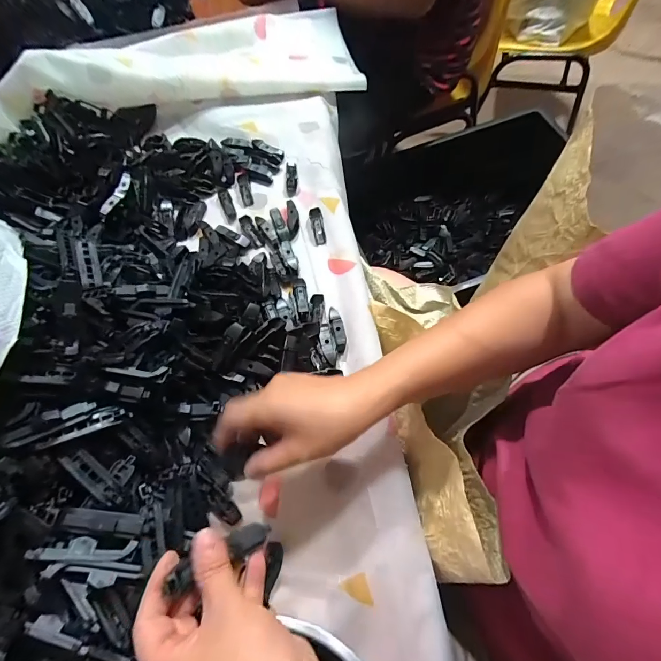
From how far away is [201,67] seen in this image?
0.55 m

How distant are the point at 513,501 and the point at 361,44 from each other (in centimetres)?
78.8

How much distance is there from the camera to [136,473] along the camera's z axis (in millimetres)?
349

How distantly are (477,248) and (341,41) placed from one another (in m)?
0.53

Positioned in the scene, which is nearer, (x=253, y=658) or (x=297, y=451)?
(x=253, y=658)

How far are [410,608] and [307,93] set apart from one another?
2.253 ft

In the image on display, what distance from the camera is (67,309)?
0.33m

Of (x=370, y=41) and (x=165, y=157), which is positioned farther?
(x=370, y=41)

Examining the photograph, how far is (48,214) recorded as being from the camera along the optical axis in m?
0.49

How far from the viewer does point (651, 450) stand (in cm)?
18.8

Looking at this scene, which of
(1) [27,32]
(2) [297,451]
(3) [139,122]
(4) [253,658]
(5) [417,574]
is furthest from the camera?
(1) [27,32]

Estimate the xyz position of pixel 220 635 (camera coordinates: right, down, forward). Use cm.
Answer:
(-6.0, 16.7, 20.4)

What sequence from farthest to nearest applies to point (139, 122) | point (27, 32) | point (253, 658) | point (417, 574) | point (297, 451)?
1. point (27, 32)
2. point (139, 122)
3. point (417, 574)
4. point (297, 451)
5. point (253, 658)

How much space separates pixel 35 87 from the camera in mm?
527

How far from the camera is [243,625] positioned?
0.21 metres

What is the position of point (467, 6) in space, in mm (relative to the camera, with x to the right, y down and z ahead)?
(260, -614, 710)

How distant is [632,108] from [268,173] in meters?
0.47

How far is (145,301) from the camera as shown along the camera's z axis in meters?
0.40

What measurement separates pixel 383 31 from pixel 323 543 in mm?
829

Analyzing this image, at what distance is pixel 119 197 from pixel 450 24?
0.69m

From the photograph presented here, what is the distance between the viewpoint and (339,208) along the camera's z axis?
504 mm

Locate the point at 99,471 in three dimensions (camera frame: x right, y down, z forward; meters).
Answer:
(-0.200, 0.122, 0.324)

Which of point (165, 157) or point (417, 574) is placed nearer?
point (417, 574)
